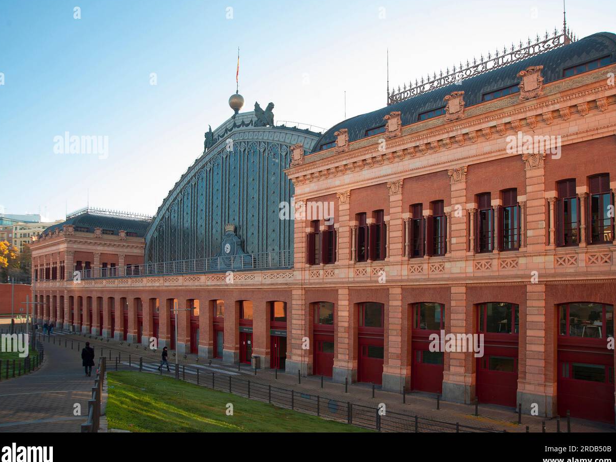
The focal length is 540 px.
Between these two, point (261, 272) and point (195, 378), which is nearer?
point (195, 378)

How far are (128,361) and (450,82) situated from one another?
3362 centimetres

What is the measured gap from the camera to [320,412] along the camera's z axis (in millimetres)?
25400

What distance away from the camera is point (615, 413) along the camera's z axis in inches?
875

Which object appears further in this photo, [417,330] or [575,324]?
[417,330]

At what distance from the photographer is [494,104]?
27.9 m

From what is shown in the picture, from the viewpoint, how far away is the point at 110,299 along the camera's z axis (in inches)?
2758

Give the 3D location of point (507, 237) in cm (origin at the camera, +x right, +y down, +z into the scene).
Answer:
(1005, 33, 2739)

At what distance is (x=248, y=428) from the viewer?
1961 centimetres

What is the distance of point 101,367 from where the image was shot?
26463 mm

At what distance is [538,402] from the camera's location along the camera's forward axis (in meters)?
24.4

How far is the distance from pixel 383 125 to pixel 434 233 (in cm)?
915

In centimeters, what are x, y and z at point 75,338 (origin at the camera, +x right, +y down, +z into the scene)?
(-2988, 1385, 6974)

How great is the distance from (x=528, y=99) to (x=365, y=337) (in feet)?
55.5

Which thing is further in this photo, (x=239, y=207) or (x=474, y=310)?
(x=239, y=207)

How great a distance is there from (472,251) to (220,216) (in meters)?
37.0

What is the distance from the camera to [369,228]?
34.3 m

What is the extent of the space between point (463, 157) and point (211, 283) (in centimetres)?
2771

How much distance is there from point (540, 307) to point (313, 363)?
1752 cm

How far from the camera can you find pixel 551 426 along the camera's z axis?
895 inches

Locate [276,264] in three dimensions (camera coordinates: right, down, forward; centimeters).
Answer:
(-288, 304, 5003)

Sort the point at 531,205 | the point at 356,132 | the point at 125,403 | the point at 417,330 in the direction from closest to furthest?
the point at 125,403, the point at 531,205, the point at 417,330, the point at 356,132

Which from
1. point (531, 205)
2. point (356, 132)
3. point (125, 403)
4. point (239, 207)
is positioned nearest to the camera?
point (125, 403)
